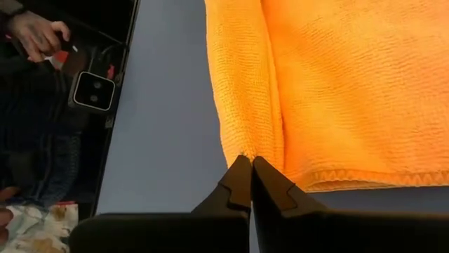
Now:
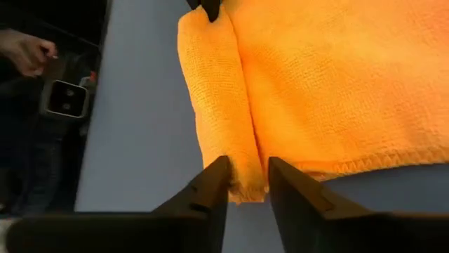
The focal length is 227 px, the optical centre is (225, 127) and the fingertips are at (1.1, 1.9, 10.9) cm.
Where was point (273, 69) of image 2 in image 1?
[325, 60]
